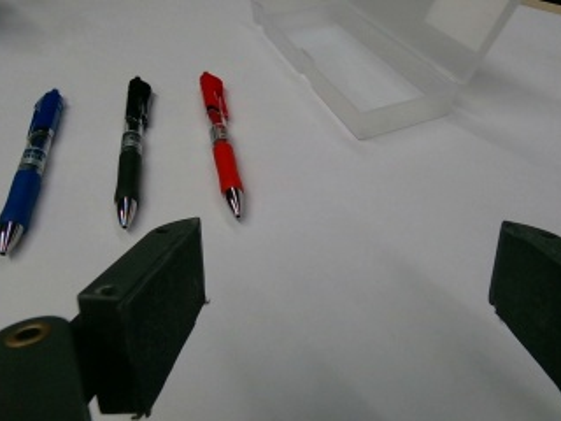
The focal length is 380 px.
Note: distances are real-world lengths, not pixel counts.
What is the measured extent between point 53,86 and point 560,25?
1.416ft

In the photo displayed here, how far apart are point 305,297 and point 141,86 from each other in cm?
20.0

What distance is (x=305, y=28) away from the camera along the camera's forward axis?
1.137 ft

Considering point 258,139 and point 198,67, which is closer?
point 258,139

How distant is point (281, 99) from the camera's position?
0.884 feet

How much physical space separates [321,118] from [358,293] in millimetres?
131

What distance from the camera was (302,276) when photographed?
0.554ft

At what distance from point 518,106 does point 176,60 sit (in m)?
0.261

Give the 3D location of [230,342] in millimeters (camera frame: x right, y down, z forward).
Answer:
(-19, 52, 151)

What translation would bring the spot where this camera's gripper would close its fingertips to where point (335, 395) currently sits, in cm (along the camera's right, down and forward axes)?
(0.2, 5.9, 2.3)

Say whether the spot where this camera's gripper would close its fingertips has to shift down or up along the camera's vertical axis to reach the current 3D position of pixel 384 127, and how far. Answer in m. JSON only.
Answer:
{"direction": "up", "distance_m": 0.058}

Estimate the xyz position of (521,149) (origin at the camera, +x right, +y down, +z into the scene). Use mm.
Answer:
(143, -36, 215)

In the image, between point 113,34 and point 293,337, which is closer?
point 293,337

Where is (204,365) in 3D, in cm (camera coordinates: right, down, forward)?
(-2.8, 5.8, 14.6)

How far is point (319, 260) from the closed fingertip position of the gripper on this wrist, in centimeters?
6.5

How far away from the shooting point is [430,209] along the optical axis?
0.622 feet

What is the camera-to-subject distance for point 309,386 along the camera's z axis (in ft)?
0.450

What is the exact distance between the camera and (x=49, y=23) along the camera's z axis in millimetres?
388

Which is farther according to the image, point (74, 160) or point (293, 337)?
point (74, 160)

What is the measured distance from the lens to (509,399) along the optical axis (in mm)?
127

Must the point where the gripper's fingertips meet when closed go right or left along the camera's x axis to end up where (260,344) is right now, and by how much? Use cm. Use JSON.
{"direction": "left", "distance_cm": 2.5}

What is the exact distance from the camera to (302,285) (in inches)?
6.52

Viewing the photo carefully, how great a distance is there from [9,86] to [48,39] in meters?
0.085

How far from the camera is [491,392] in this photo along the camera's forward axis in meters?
0.129

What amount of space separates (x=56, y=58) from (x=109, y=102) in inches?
3.87

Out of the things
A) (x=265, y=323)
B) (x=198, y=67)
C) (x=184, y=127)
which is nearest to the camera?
(x=265, y=323)

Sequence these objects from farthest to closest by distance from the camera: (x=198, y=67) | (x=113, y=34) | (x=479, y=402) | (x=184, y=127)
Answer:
(x=113, y=34), (x=198, y=67), (x=184, y=127), (x=479, y=402)
